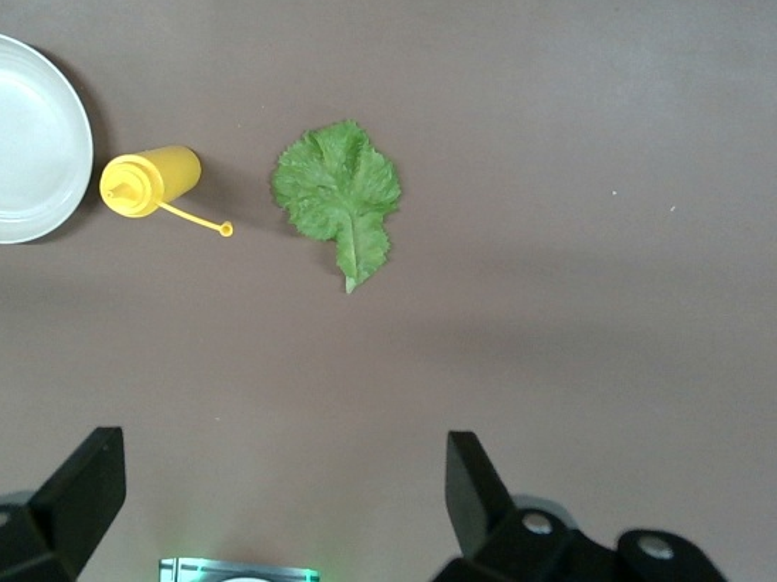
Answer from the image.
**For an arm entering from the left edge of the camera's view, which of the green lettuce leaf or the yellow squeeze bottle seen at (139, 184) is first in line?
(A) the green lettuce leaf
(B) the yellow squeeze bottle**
B

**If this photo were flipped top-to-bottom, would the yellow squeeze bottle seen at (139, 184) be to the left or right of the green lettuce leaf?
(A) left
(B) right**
A

